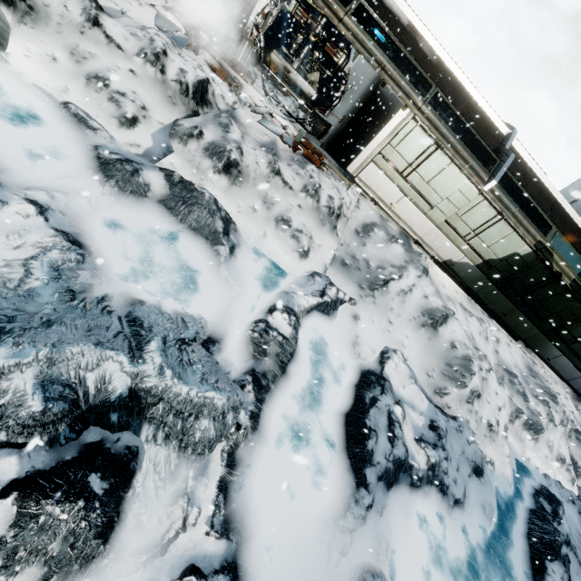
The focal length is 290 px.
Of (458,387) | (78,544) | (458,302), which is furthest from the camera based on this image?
(458,302)

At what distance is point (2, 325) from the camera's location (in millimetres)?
3111

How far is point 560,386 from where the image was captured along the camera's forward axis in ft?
47.4

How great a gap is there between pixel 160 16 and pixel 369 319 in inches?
420

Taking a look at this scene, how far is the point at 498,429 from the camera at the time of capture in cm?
884

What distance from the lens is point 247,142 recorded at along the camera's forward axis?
780 centimetres

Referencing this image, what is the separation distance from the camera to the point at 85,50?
6133 mm

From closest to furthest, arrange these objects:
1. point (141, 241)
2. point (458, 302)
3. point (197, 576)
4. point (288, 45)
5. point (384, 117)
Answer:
point (197, 576), point (141, 241), point (384, 117), point (458, 302), point (288, 45)

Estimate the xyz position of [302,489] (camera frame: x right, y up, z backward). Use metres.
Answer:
(0.20, -3.24, -4.73)

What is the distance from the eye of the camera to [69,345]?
10.8 feet

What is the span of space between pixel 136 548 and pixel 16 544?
1252 mm

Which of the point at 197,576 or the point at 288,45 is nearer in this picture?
the point at 197,576

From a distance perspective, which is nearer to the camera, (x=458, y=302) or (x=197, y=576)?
(x=197, y=576)

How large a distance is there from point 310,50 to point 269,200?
1360 cm

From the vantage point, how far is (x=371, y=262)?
9.02 m

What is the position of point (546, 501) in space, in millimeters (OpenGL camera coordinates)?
(7615, -6289, -8656)

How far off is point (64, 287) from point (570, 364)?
62.8 feet

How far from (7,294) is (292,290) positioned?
487 centimetres

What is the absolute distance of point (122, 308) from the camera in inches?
168

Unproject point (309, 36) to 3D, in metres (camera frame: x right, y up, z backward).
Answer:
(1.00, 13.57, -15.54)

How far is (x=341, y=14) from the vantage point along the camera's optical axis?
29.0 feet

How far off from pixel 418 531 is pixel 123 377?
6.19 meters
